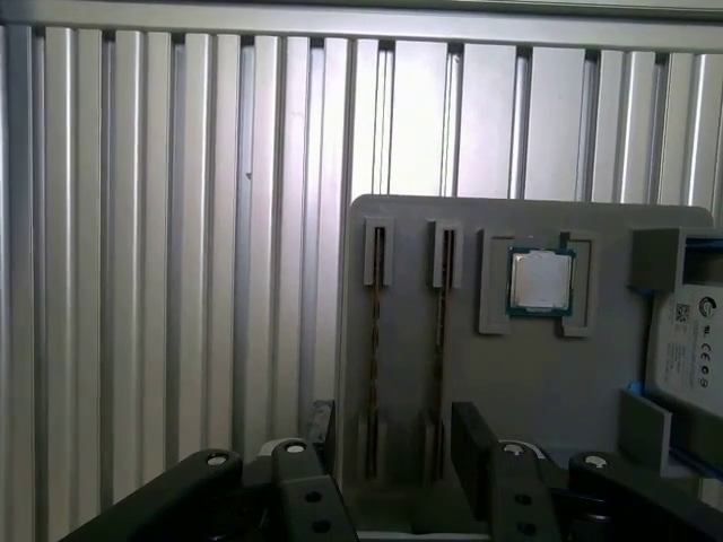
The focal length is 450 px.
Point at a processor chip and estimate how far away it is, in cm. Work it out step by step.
Position in the image: (540, 273)
Opposite edges: (539, 315), (542, 250)
Size in pixels = √((542 - 539)² + (315 - 250)²) = 65 px
True size ≈ 3.6 cm
Distance from the camera = focal length · true size / size in pixels = 450 · 3.6 / 65 = 24.9 cm
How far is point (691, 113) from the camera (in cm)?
25.4
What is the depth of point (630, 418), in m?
0.246
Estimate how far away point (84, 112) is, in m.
0.255
